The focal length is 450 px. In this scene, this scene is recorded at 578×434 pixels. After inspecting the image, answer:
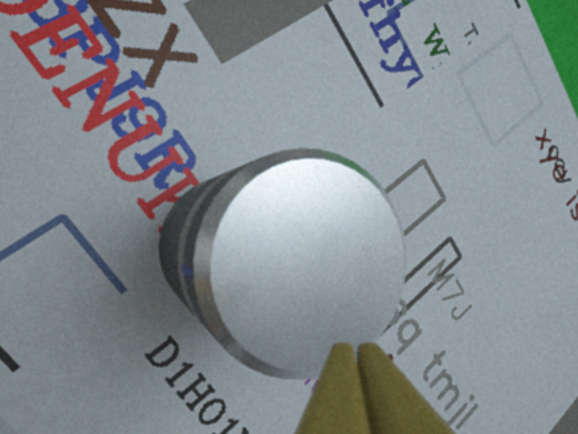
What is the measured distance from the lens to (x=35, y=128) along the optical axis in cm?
21.0

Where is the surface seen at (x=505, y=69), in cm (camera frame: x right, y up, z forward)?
(15.5, 10.5, 31.6)

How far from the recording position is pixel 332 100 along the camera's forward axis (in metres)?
0.27

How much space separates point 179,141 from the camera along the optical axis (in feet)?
0.77

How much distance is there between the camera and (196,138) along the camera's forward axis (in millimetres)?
236

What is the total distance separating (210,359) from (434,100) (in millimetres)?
211

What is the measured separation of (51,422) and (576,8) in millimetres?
1946

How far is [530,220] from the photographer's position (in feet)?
1.06

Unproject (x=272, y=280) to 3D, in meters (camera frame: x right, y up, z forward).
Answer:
(-0.005, -0.019, 0.134)

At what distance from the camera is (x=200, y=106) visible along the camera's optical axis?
23.7 cm

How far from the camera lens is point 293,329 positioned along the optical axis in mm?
136

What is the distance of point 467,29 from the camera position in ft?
0.99
